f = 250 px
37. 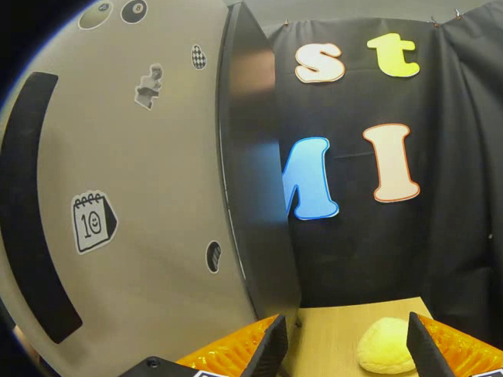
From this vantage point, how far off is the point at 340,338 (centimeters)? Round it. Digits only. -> 51
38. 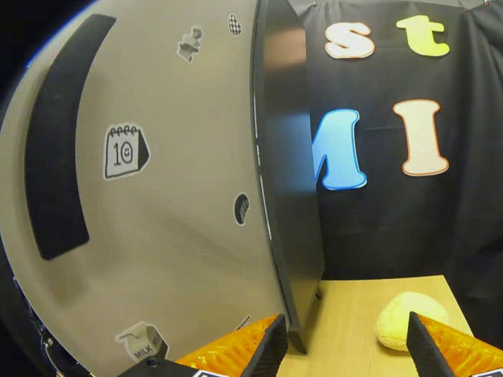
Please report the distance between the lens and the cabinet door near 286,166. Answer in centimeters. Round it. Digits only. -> 45
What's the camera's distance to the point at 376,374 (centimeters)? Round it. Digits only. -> 30
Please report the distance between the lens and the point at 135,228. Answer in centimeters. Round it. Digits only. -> 17
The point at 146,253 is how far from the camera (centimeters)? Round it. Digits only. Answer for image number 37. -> 20
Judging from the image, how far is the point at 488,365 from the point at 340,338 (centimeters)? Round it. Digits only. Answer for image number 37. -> 62
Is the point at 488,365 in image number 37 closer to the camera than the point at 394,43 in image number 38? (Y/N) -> Y
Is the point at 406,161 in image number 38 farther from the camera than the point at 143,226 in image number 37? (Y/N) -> Y
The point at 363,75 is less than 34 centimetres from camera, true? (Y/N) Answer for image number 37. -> N
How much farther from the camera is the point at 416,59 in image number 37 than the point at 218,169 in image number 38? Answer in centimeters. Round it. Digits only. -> 41
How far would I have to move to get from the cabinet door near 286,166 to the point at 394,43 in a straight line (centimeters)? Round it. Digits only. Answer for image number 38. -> 74
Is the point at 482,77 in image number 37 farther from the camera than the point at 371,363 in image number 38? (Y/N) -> Y
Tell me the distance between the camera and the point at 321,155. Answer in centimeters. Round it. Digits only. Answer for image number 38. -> 74
